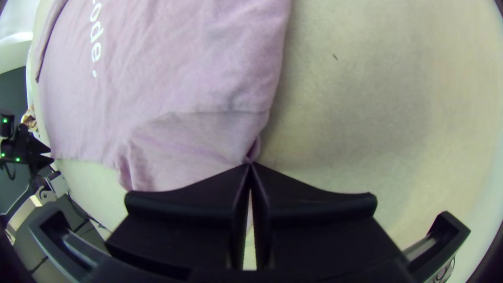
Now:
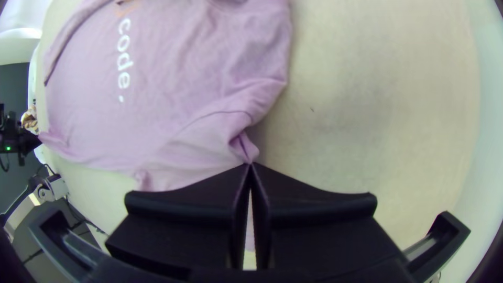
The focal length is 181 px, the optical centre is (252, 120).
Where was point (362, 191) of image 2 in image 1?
[399, 176]
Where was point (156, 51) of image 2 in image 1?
[125, 9]
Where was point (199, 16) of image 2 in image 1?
out of view
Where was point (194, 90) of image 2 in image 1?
[165, 44]
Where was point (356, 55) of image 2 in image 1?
out of view
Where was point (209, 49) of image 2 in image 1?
out of view
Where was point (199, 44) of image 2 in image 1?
out of view
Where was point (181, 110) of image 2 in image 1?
[151, 73]
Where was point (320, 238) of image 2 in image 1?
on the gripper
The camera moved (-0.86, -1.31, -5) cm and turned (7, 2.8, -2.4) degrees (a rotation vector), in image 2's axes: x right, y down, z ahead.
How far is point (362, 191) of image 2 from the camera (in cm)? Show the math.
In image 1: (399, 176)
Lens distortion: too large to triangulate
Depth by eye ≈ 14.2 cm
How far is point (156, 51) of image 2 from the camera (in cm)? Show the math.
In image 1: (125, 9)
Lens distortion: too large to triangulate
Depth by eye ≈ 15.5 cm
